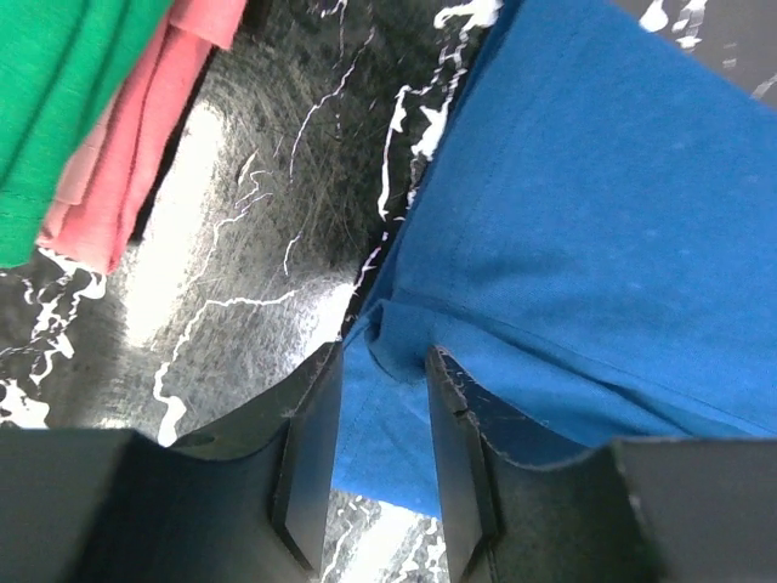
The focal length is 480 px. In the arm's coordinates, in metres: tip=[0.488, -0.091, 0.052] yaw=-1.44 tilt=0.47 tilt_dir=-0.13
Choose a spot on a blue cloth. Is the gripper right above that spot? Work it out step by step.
Blue cloth: at (584, 252)
Where the gripper would land: (374, 316)
Error right in the image ≈ 0.081 m
Error up in the image ≈ 0.023 m
Image right, in the arm's axes = (cos(yaw), sin(yaw)) = (cos(-1.44), sin(-1.44)) = (0.130, -0.991)
Image up, in the arm's axes = (-sin(yaw), cos(yaw)) = (0.991, 0.130)
Move = error right × image right + error up × image up = 0.081 × (0.130, -0.991) + 0.023 × (0.991, 0.130) = (0.033, -0.077) m
Goal = tip + move = (0.488, -0.091) + (0.033, -0.077) = (0.521, -0.168) m
Distance to move = √(0.033² + (-0.077)²) = 0.084 m
Lined up (within 0.02 m)? 0.084 ≥ 0.02, so no
